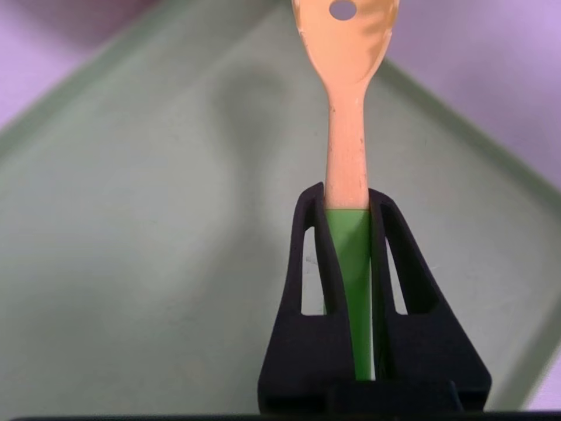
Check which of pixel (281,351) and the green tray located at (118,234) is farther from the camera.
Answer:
the green tray located at (118,234)
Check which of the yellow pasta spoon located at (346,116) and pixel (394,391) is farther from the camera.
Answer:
the yellow pasta spoon located at (346,116)
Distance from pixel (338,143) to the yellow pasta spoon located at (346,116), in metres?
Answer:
about 0.010 m
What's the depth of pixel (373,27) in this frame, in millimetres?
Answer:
about 135 mm
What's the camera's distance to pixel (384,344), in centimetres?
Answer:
about 8.3 cm
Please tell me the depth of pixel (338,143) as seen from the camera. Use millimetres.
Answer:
about 130 mm
